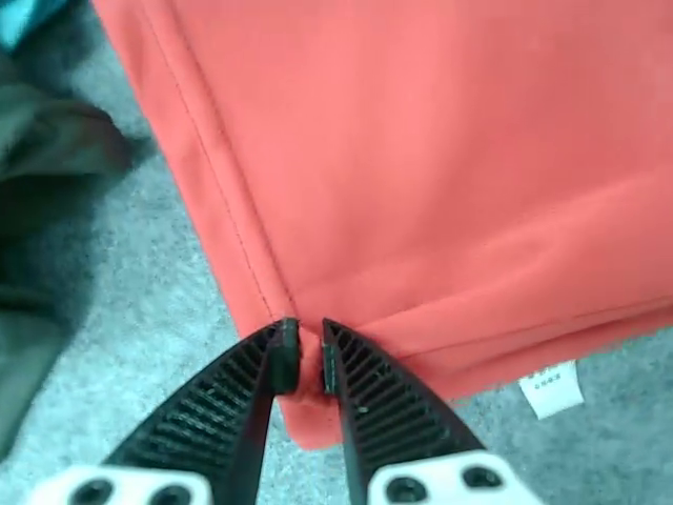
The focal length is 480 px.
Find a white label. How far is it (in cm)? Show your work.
Location: (552, 384)
Endpoints: (527, 400), (577, 380)
Size in pixels = sqrt((577 - 527)**2 + (400 - 380)**2) = 54 px
Physical size ~ 1.6 cm
Depth = focal length * physical size / size in pixels = 480 * 1.6 / 54 = 14.2 cm
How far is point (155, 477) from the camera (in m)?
0.073
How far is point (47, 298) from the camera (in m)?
0.146
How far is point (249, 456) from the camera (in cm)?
9.0
